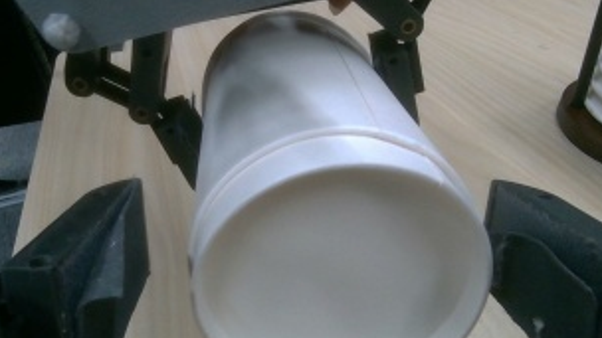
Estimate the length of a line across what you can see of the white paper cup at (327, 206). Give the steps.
Physical size ~ 4.8 cm
Endpoints: (199, 206), (470, 206)
Apparent size = 470 - 199 = 271 px
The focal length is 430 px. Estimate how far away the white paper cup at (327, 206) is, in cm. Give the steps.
Distance = focal length * physical size / apparent size = 430 * 4.8 / 271 = 7.6 cm
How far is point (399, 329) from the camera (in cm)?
8.9
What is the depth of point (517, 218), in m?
0.08
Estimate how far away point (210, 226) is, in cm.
7.5
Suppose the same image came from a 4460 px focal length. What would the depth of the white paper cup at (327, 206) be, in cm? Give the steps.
Distance = focal length * physical size / apparent size = 4460 * 4.8 / 271 = 79.0 cm
